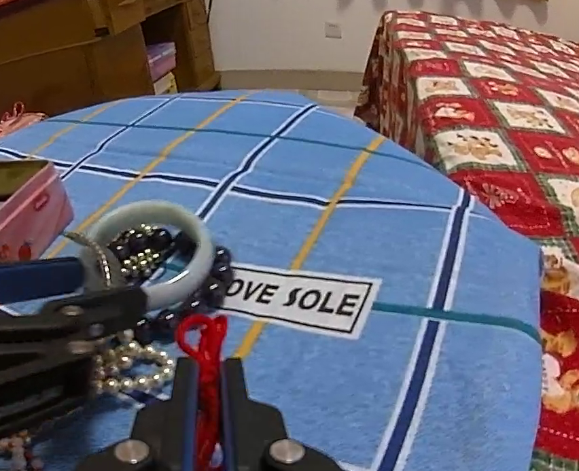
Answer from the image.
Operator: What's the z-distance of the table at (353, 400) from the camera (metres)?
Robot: 0.15 metres
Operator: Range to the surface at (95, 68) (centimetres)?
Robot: 110 centimetres
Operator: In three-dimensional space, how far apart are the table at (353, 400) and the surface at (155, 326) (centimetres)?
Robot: 10 centimetres
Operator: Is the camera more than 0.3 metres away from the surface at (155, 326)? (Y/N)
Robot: N
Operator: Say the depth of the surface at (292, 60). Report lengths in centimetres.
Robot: 216 centimetres
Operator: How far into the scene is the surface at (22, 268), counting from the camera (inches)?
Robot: 6 inches
